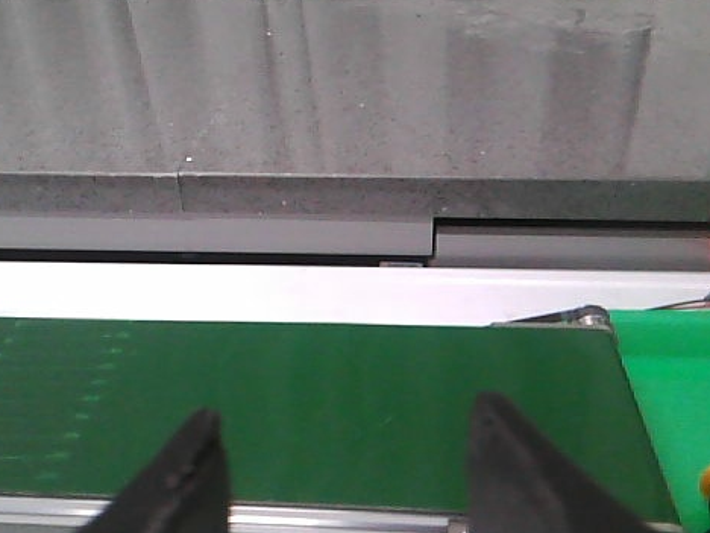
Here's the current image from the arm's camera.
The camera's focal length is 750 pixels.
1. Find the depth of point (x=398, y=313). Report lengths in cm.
Its depth is about 62.2 cm.
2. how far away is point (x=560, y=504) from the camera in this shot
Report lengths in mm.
Approximately 81 mm.
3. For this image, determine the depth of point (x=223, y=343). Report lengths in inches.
Roughly 19.0 in from the viewpoint.
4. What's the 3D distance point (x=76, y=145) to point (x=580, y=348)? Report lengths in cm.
48.6 cm or so.
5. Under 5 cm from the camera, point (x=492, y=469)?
nope
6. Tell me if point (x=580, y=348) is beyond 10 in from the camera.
yep
